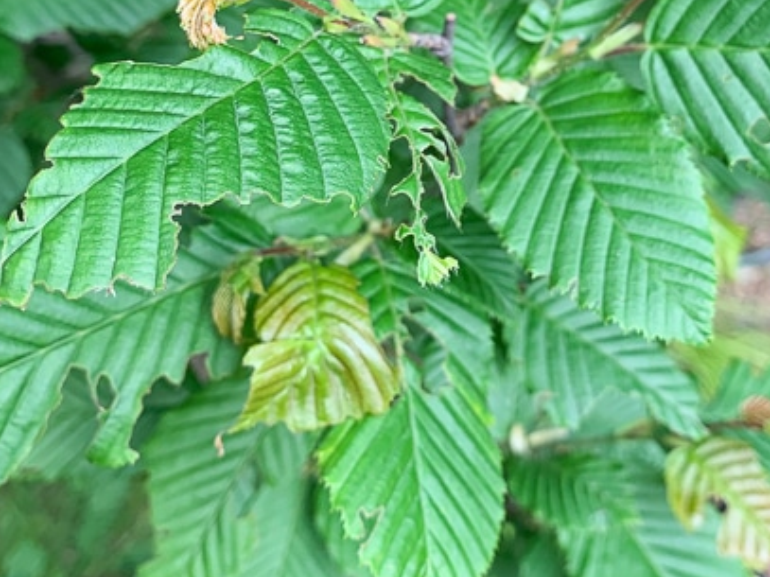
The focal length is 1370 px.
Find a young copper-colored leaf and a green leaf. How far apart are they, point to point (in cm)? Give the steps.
Young copper-colored leaf: pixel (316, 352), depth ~ 34.4 cm
Green leaf: pixel (192, 152), depth ~ 30.1 cm
Offset across the image ~ 5.4 cm
Depth offset = 34.4 - 30.1 = 4.3 cm
Total distance = sqrt(offset across the image**2 + depth offset**2) = sqrt(5.4**2 + 4.3**2) = 6.9 cm
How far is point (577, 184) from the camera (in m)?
0.35
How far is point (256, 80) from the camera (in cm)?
31.2
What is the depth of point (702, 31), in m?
0.36
